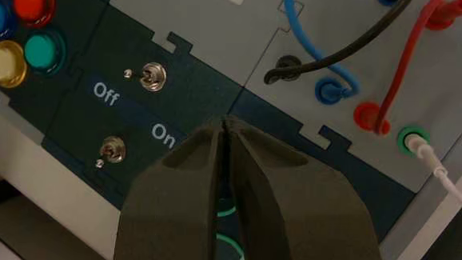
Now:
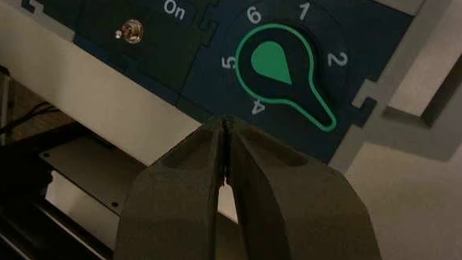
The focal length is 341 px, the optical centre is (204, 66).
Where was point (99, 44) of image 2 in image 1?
[72, 154]
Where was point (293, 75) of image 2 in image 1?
hidden
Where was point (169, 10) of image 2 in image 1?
[158, 135]
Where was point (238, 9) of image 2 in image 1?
hidden
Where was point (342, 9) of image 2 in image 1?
[344, 172]
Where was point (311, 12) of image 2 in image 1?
hidden
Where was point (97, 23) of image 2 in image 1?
[73, 131]
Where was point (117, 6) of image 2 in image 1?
[98, 118]
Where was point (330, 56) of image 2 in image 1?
hidden
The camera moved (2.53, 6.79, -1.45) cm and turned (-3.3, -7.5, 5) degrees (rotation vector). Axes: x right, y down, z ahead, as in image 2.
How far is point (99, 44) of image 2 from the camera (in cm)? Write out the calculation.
Same point in image 1: (72, 154)
Lens distortion: small
Without the rotation = (72, 154) rotated by (3.3, 7.5, -5) degrees = (129, 139)
Parallax in y = 139 − 44 = 95 px
Pixels from centre = 139 − 66 = 73 px
Depth = (focal length × move down − pixels from centre × move ahead) / parallax = (341 × 6.79 − 73 × (-1.45)) / 95 = (2315.39 − (-105.85)) / 95 = 2421.24 / 95 = 25.5 cm
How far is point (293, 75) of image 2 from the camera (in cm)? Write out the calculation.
Same point in image 1: hidden, so can't triangulate
Depth by eye ≈ 17.5 cm
